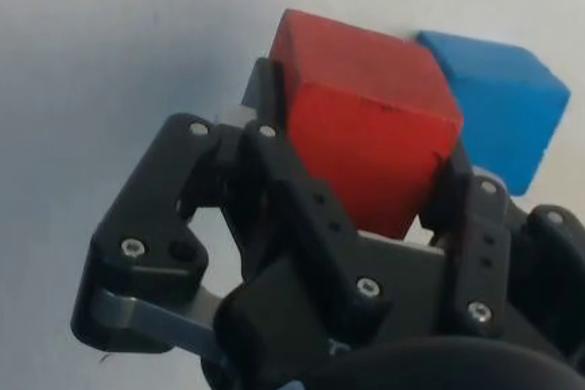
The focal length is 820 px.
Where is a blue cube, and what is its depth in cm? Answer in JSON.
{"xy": [512, 100], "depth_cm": 32.1}
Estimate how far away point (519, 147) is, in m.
0.333
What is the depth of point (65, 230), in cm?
39.5
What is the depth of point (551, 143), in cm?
39.3
